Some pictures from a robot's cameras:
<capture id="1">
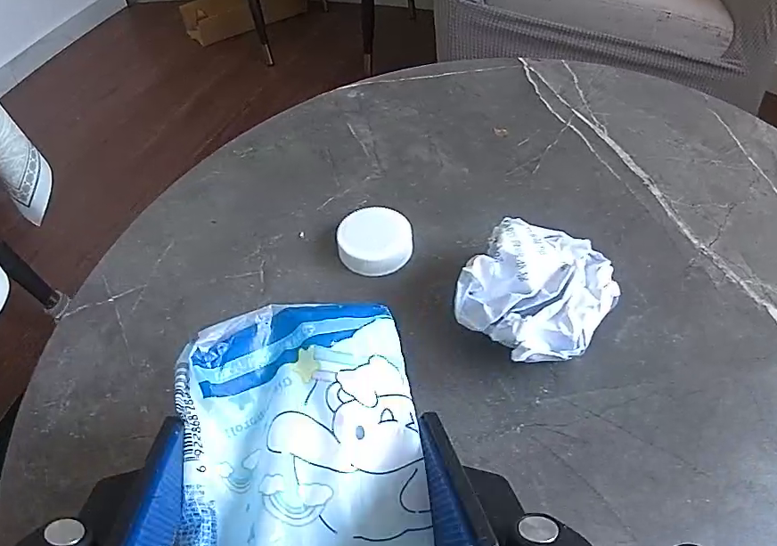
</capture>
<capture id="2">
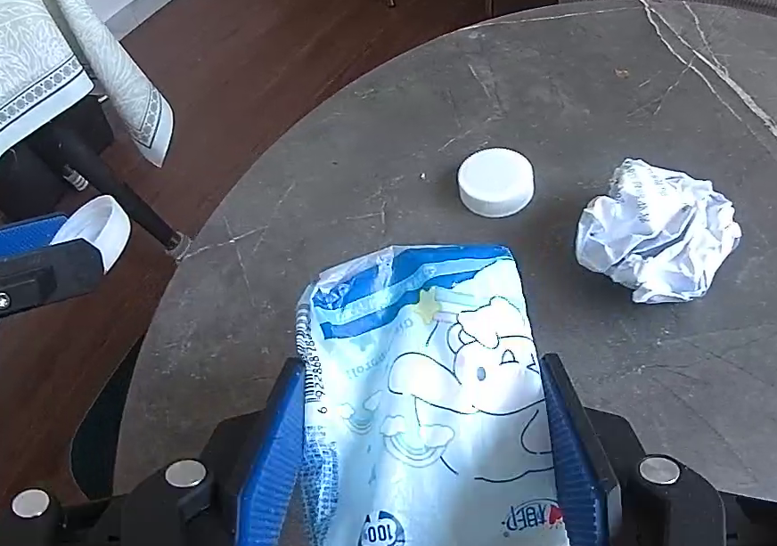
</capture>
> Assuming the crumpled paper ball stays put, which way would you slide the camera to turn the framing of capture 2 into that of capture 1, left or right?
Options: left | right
right
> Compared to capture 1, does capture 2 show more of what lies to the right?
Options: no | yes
no
